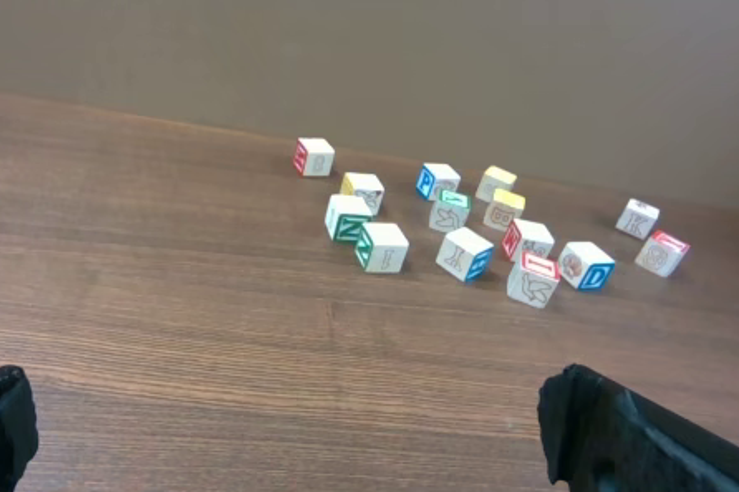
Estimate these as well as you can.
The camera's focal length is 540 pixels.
Q: If the wooden cube @ [534, 274] and the pale block @ [383, 246] traded places, would the pale block @ [383, 246] end up to the right or left of the wooden cube @ [534, 274]?
A: right
Q: Say the wooden cube @ [534, 274] is blown rightward. Does it drift toward the edge or the middle of the image?
A: the edge
